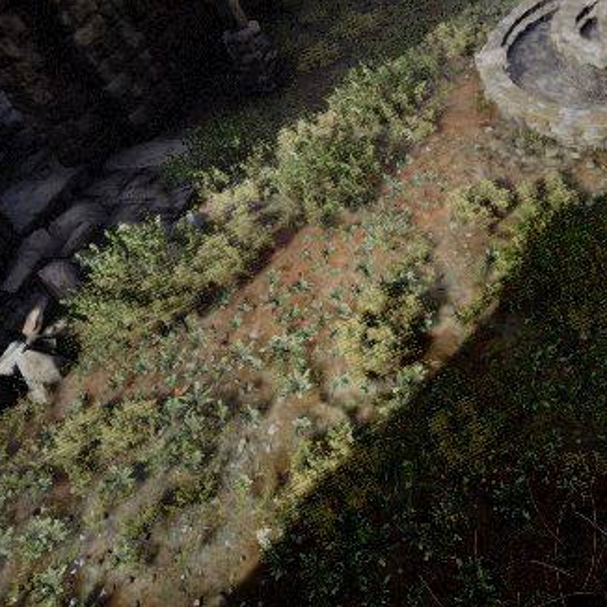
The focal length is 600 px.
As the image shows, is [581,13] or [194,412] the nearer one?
[194,412]

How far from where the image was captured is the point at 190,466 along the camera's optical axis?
21.5 ft

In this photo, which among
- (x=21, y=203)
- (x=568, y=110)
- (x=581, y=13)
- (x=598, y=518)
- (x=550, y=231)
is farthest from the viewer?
(x=21, y=203)

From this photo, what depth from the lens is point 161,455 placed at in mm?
6807

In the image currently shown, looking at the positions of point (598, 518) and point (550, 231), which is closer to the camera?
point (598, 518)

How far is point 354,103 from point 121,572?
257 inches

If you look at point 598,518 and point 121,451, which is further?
point 121,451

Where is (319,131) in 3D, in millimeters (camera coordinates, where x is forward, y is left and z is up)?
(9155, -265, 2724)

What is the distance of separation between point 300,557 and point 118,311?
386 cm

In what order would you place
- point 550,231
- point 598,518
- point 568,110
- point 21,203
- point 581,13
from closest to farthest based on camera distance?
point 598,518 < point 550,231 < point 568,110 < point 581,13 < point 21,203

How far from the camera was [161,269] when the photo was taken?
8.42 meters

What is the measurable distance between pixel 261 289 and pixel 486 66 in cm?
439

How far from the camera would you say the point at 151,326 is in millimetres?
7890

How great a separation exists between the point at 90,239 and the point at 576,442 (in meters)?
7.43

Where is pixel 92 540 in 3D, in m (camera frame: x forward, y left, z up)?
(6.67, 1.89, -2.14)

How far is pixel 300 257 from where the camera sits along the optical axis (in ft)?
25.6

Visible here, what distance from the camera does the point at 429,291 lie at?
6577 mm

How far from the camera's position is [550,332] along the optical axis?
5590 millimetres

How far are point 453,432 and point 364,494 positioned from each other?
0.92m

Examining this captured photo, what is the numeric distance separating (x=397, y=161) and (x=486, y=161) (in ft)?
4.49

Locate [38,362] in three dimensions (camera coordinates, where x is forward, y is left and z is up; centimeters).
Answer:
(827, 310, -59)

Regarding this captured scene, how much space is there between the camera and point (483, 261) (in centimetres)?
648

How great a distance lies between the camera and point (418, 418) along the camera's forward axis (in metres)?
5.66
